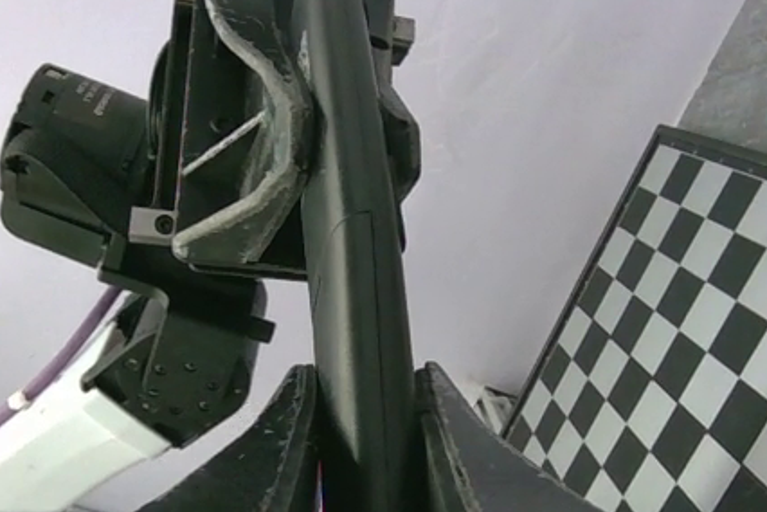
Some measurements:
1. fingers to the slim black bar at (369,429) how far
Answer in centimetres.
That's about 3 centimetres.
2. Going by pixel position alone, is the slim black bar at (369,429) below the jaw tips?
Yes.
